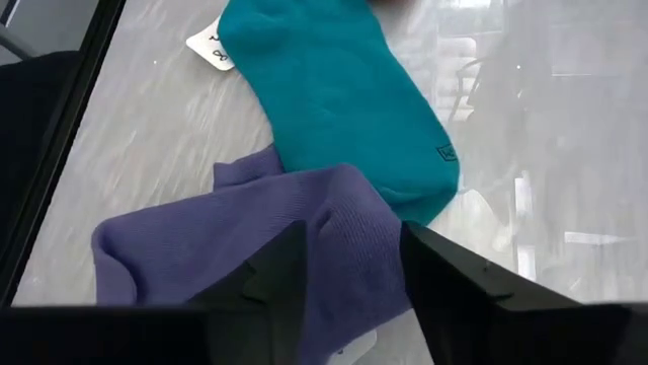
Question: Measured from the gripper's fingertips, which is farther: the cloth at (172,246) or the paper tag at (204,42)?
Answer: paper tag

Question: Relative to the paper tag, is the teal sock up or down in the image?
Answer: down

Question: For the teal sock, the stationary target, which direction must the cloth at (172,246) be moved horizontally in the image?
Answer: right

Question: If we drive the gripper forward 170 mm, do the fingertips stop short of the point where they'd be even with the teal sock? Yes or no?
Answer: No

